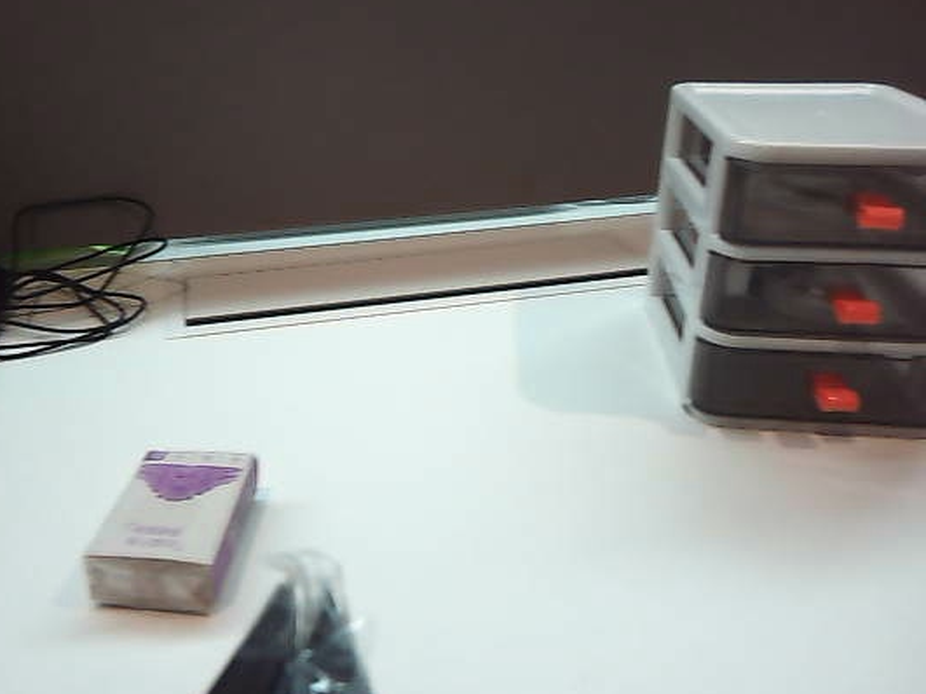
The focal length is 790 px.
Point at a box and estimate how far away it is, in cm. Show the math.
Pixel: (161, 551)
Opposite edges: (141, 608), (194, 453)
Size in the image = √((194 - 141)² + (608 - 453)²) = 164 px
Actual size ≈ 7.2 cm
Depth = focal length · actual size / size in the image = 790 · 7.2 / 164 = 34.7 cm
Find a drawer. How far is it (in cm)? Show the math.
Pixel: (853, 300)
Opposite edges: (812, 335), (817, 264)
Size in the image = √((817 - 812)² + (335 - 264)²) = 71 px
Actual size ≈ 3.8 cm
Depth = focal length · actual size / size in the image = 790 · 3.8 / 71 = 42.3 cm
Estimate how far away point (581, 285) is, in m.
0.623
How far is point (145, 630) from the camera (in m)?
0.320
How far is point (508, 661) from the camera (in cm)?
30.4
